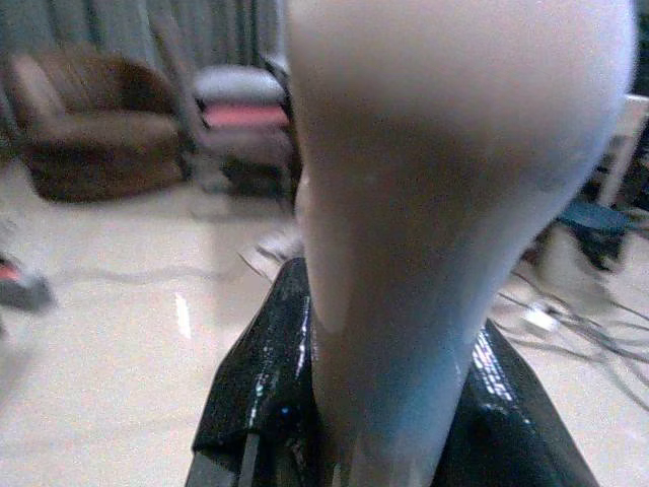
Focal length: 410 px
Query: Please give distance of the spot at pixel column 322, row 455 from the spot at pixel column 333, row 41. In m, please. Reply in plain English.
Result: Between the spot at pixel column 322, row 455 and the spot at pixel column 333, row 41, the distance is 0.057 metres.
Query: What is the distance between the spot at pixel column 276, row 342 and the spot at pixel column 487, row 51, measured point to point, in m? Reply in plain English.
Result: Going straight from the spot at pixel column 276, row 342 to the spot at pixel column 487, row 51 covers 0.048 metres.
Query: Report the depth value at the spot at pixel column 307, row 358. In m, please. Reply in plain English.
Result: Along the camera's viewing axis, the spot at pixel column 307, row 358 is 0.059 metres out.
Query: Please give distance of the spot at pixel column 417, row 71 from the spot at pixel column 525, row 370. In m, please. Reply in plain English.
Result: The vector from the spot at pixel column 417, row 71 to the spot at pixel column 525, row 370 has a length of 0.048 metres.
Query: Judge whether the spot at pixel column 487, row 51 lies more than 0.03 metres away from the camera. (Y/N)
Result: Y
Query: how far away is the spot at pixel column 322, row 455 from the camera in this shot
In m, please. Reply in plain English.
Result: Along the camera's viewing axis, the spot at pixel column 322, row 455 is 0.061 metres out.
